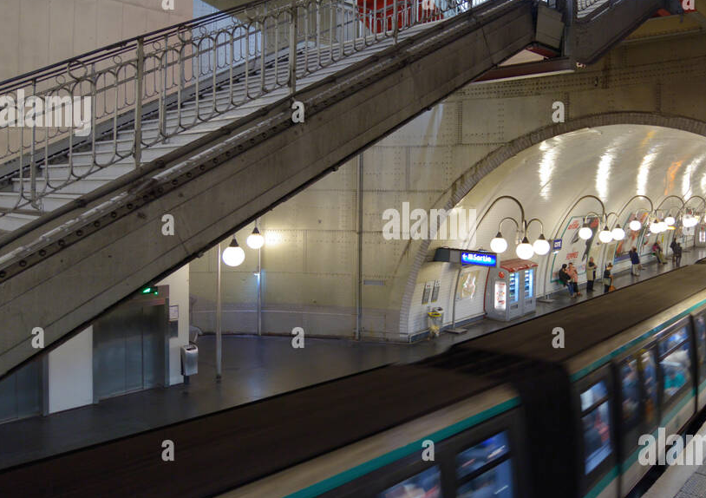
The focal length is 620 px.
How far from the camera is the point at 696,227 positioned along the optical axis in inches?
1269

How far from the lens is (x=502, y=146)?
12781mm

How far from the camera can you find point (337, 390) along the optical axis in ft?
15.0

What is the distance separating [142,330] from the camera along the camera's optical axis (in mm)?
11482

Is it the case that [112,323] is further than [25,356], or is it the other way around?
[112,323]

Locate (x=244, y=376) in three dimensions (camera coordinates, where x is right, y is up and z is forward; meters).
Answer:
(-2.05, -2.45, 12.18)

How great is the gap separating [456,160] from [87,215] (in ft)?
33.8

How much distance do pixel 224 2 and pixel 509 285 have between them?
11254 millimetres

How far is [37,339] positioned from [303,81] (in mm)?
3754

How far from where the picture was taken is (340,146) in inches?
230

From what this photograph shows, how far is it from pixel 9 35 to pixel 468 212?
908 cm

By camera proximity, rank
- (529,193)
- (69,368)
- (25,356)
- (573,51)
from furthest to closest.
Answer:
(529,193) → (69,368) → (573,51) → (25,356)

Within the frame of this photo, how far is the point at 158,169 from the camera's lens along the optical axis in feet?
16.0

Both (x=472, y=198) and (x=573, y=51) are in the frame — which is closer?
(x=573, y=51)

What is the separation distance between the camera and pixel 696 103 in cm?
987

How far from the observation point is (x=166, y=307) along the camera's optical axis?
456 inches

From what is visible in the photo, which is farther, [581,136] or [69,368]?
[581,136]

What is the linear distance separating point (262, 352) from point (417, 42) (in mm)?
8970

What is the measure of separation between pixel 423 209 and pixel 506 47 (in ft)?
22.1

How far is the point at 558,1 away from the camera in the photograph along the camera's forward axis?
8.35m

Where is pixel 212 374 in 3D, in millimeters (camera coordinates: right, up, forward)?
(-2699, -2452, 12408)

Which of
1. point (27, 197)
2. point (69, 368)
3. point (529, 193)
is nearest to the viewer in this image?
point (27, 197)

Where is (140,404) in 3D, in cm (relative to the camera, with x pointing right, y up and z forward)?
(-345, -257, 1060)
